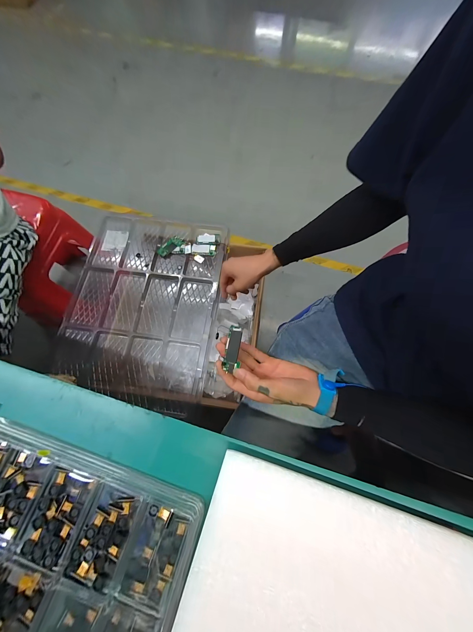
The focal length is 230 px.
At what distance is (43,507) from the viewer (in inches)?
7.03

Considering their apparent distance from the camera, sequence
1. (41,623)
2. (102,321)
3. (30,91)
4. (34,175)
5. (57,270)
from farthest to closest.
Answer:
1. (30,91)
2. (34,175)
3. (57,270)
4. (102,321)
5. (41,623)

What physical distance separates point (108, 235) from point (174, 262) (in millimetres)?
229

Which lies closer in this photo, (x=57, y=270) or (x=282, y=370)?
(x=282, y=370)

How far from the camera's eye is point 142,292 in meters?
0.643

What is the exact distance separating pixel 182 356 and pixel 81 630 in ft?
1.456

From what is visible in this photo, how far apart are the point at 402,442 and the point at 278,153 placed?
5.537 feet

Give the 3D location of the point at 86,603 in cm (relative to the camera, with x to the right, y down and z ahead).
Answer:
(-10.7, 20.5, 16.4)

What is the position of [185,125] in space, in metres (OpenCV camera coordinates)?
(-0.369, -1.374, 1.661)

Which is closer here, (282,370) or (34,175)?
(282,370)

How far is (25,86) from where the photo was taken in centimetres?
144.3

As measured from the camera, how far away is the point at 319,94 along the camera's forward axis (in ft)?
4.636

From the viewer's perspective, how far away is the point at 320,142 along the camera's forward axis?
1488 millimetres

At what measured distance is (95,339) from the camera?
590 mm

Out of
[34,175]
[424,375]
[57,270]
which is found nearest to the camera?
[424,375]

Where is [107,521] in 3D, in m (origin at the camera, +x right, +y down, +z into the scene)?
(-0.099, 0.158, 0.177)

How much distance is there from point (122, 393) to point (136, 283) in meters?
0.296

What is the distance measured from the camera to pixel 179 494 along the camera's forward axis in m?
0.192

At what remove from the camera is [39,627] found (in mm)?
159

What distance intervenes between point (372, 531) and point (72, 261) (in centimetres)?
132.7

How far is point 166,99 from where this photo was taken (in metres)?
1.542

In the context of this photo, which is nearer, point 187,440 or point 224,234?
point 187,440

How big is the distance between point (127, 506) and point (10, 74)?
2.493 m
